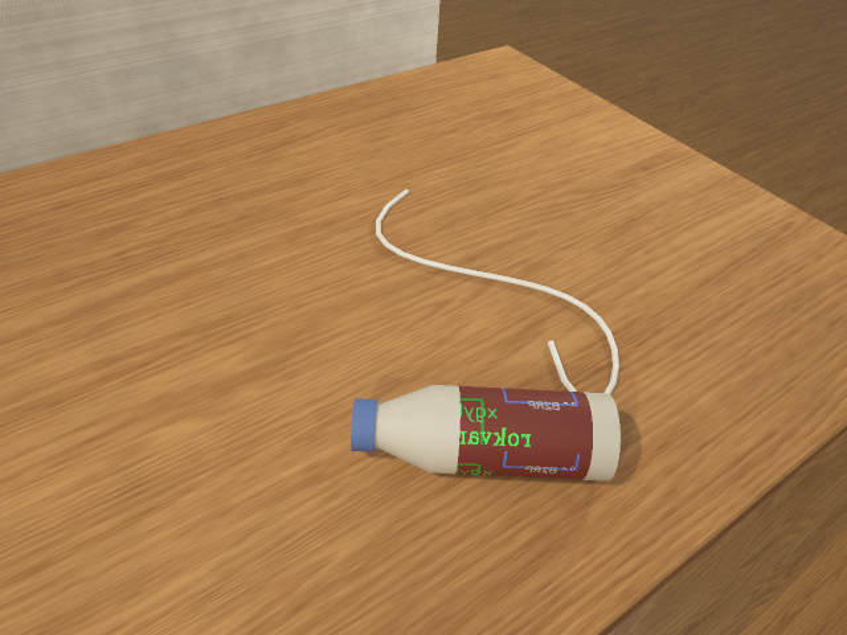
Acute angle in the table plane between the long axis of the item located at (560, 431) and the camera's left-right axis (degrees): 1
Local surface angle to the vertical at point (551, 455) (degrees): 26
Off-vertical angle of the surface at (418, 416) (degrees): 61
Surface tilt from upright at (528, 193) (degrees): 90
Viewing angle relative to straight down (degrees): 45
